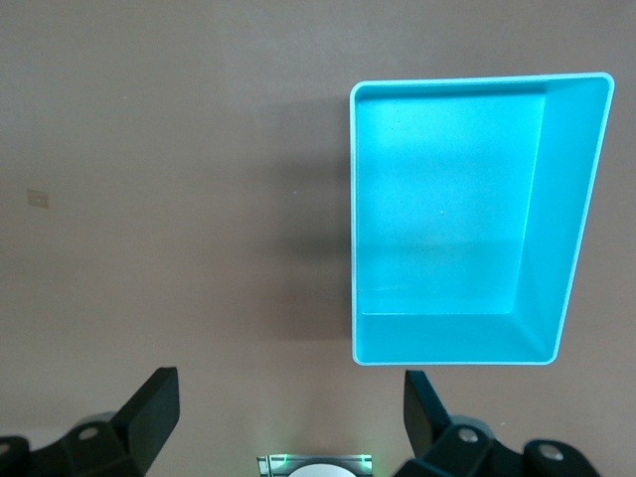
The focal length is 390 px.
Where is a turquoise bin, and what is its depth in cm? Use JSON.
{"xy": [473, 169], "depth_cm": 47.6}
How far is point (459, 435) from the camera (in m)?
0.105
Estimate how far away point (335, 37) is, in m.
0.436
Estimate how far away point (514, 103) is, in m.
0.447
